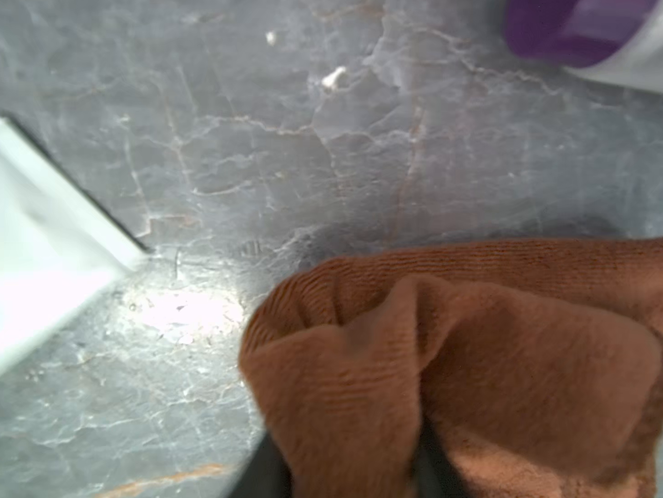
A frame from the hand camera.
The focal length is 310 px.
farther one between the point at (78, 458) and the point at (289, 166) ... the point at (78, 458)
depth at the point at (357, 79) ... 0.092 m
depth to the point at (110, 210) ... 0.098 m
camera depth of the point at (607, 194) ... 0.107 m
